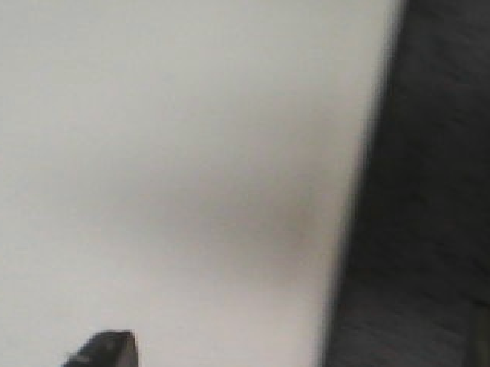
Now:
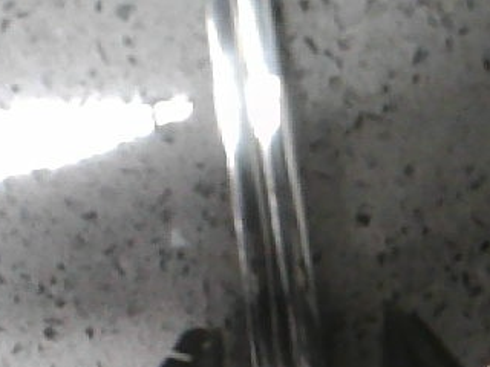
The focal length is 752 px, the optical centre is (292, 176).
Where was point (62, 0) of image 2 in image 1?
out of view
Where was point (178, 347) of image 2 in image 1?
on the gripper
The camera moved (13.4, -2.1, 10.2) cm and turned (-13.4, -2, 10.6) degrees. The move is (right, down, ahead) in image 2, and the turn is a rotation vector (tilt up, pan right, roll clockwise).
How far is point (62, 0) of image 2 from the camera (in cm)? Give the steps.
Match in image 1: out of view, so can't triangulate
Depth ≈ 11.1 cm
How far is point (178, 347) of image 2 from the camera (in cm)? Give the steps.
Match in image 1: it moves with the camera, so can't triangulate
Depth ≈ 10.5 cm
